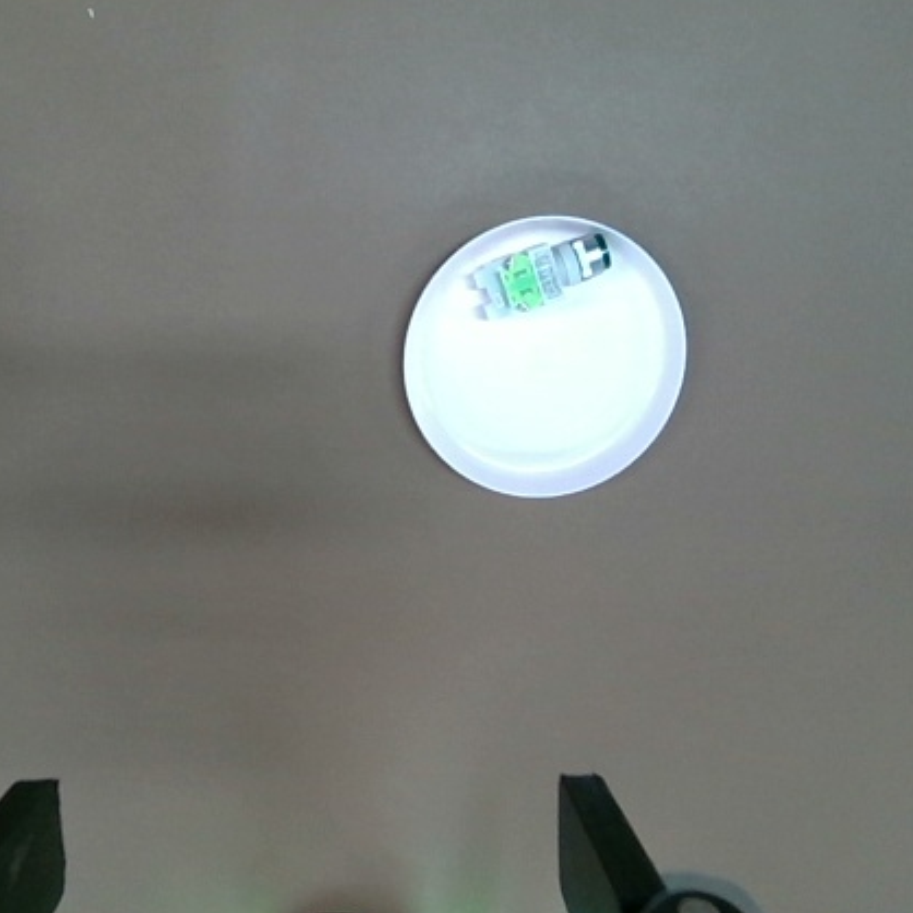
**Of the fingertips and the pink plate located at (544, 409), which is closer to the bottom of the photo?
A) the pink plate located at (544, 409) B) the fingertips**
B

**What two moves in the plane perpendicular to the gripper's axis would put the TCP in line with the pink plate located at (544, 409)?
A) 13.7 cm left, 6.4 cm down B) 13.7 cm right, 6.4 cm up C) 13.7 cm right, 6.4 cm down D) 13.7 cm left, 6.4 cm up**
B

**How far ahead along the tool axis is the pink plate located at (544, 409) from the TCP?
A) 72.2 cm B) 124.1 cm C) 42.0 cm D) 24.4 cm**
C

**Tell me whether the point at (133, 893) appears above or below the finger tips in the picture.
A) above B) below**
B

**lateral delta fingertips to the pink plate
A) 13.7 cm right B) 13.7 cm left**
A

